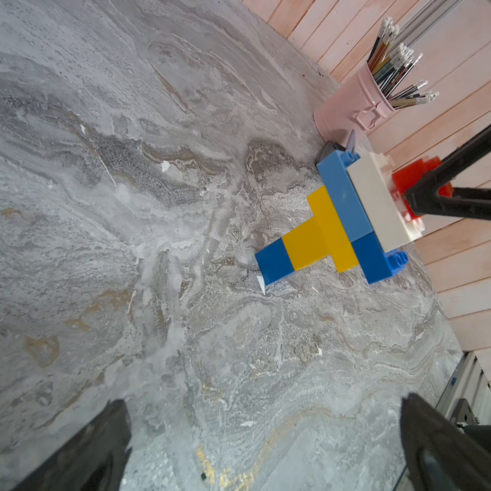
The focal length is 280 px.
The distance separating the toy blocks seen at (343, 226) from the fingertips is 5.3 inches.
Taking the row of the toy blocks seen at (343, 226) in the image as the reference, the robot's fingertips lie below it.
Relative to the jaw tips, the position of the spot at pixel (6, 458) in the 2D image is lower.
